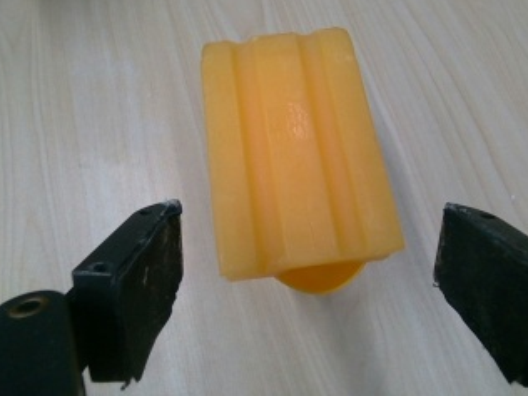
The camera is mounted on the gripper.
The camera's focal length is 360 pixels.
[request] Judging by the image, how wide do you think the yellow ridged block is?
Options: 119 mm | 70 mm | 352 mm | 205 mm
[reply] 70 mm
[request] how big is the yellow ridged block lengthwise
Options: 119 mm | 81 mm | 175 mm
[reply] 119 mm
